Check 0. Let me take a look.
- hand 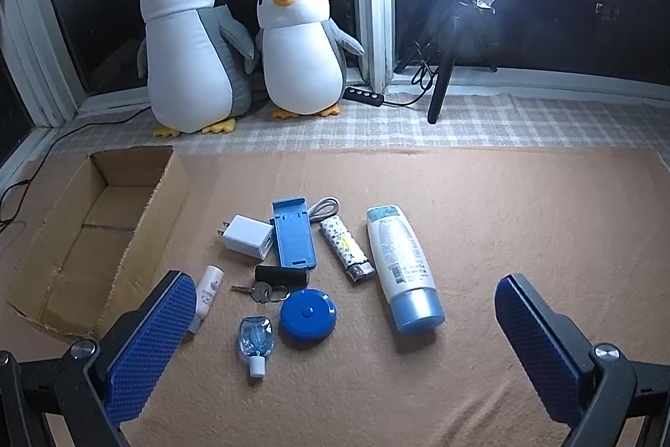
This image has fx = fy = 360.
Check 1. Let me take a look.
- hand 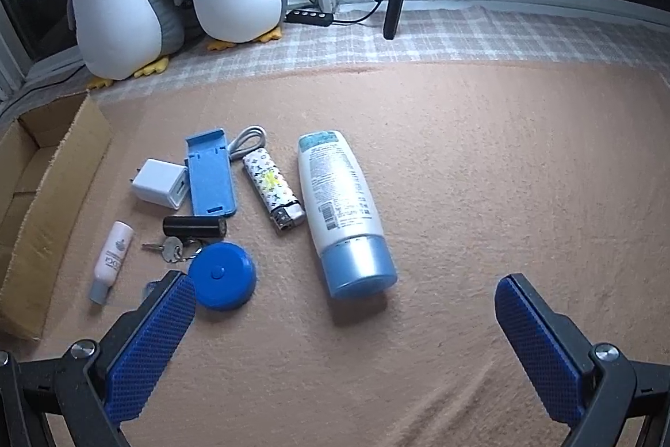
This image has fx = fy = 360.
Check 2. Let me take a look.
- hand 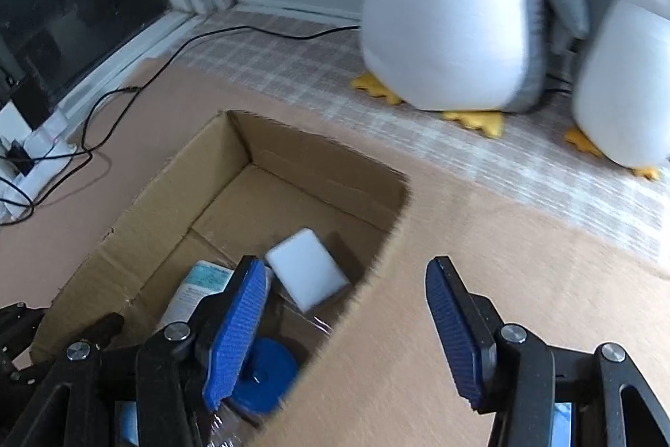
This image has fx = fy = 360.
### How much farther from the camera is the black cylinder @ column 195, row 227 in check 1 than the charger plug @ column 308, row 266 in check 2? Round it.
4 centimetres

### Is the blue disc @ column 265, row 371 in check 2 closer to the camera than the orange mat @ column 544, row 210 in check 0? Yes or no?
Yes

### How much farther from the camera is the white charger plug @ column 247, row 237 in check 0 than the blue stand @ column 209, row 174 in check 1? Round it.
7 centimetres

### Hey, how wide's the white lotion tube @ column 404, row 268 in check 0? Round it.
5 centimetres

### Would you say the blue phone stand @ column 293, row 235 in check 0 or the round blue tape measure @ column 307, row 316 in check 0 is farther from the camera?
The blue phone stand

